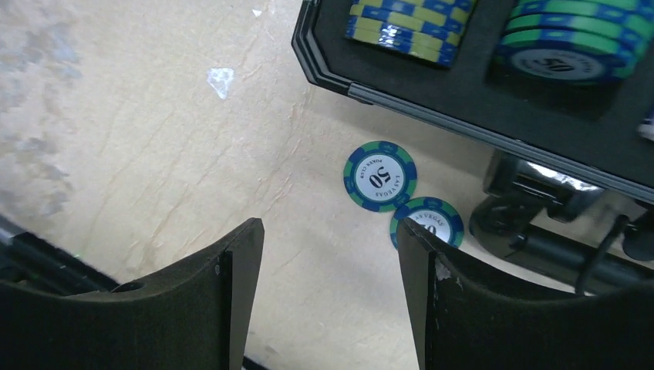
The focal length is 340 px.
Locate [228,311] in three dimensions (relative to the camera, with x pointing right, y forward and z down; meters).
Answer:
(-0.031, 0.100, 0.036)

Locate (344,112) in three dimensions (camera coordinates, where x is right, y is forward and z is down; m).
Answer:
(0.006, 0.179, -0.042)

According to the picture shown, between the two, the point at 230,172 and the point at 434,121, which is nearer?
the point at 434,121

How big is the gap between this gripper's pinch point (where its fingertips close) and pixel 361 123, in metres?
0.061

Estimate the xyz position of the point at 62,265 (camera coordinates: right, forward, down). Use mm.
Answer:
(-213, 261, 59)

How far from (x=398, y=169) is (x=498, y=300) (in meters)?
0.123

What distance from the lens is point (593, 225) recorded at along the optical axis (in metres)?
0.166

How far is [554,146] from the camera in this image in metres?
0.114

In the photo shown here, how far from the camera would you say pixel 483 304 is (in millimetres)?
65

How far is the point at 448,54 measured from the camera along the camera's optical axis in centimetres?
10.8

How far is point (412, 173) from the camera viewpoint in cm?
17.7

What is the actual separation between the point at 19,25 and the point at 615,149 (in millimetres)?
319

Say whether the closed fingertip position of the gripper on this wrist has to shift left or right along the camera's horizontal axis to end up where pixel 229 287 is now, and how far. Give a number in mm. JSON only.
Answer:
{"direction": "left", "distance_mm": 30}

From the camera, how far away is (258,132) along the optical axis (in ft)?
0.634

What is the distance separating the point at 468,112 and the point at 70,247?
0.980ft

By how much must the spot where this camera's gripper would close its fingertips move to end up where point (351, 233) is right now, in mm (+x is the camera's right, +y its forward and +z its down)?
(12, 50, 10)

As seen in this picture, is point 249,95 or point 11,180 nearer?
point 249,95

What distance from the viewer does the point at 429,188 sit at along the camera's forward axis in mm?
181

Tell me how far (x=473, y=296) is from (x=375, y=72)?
84 millimetres

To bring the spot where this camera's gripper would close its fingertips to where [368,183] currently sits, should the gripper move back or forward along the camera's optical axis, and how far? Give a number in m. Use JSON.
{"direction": "forward", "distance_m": 0.035}

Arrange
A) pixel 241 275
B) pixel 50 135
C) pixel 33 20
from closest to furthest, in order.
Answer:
pixel 241 275 < pixel 33 20 < pixel 50 135

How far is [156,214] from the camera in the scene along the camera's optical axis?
0.229 meters

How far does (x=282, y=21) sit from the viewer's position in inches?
6.77

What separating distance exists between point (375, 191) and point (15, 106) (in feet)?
0.830

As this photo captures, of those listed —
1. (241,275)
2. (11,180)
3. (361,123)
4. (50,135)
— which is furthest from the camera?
(11,180)

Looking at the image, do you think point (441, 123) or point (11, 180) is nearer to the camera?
point (441, 123)

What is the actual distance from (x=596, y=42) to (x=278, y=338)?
0.235 metres
